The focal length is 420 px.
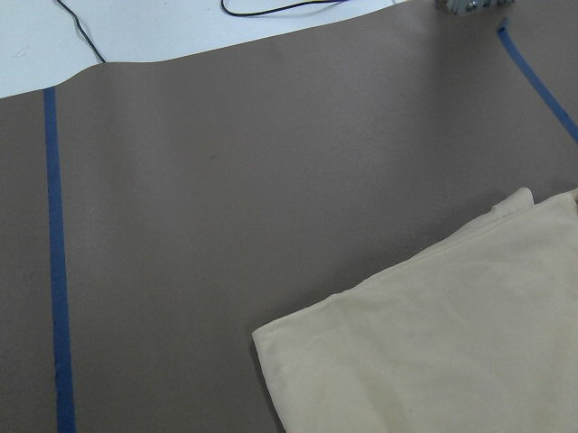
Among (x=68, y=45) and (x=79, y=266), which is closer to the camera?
(x=79, y=266)

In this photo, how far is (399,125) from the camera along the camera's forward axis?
1.099 feet

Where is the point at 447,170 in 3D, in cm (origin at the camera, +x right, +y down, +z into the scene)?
(11.8, -3.6, 31.5)

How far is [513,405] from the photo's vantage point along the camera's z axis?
0.783ft

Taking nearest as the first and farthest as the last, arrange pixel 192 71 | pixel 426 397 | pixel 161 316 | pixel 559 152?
pixel 426 397, pixel 161 316, pixel 559 152, pixel 192 71

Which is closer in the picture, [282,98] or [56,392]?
[56,392]

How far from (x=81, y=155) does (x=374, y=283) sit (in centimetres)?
24.1

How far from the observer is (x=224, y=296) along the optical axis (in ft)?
0.896

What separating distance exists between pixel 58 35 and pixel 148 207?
39.1 cm

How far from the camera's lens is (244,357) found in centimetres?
25.5

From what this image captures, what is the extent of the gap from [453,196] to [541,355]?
0.117 meters

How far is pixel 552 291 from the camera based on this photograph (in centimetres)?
27.0

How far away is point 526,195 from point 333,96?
0.543 feet

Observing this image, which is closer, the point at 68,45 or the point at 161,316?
the point at 161,316

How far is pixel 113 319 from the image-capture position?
267 mm

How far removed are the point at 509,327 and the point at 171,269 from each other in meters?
0.220

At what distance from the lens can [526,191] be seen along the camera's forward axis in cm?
30.0

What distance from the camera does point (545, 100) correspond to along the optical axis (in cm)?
34.5

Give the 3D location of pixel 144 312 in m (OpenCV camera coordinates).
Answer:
(-0.092, 0.060, 0.269)

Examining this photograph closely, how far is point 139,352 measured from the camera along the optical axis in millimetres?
257

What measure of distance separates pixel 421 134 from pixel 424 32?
120 mm

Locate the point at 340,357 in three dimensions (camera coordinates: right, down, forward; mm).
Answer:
(31, 84, 253)

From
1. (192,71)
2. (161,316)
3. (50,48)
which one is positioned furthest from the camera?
(50,48)
